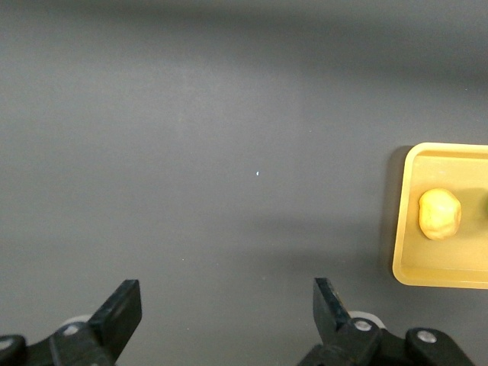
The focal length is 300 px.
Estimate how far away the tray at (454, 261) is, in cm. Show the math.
True size ≈ 26.6 cm
Edge pixels: (439, 286), (446, 144)
Size in the image = sqrt((446 - 439)^2 + (286 - 144)^2) = 142 px
Depth = focal length * true size / size in the image = 300 * 26.6 / 142 = 56.2 cm
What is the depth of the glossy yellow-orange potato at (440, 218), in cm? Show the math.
True size ≈ 9.0 cm
Edge pixels: (440, 188), (440, 239)
Size in the image = 239 - 188 = 51 px
Depth = focal length * true size / size in the image = 300 * 9.0 / 51 = 52.9 cm
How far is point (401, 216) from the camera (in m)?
0.53
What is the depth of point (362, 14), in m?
0.51
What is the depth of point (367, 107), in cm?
53.4
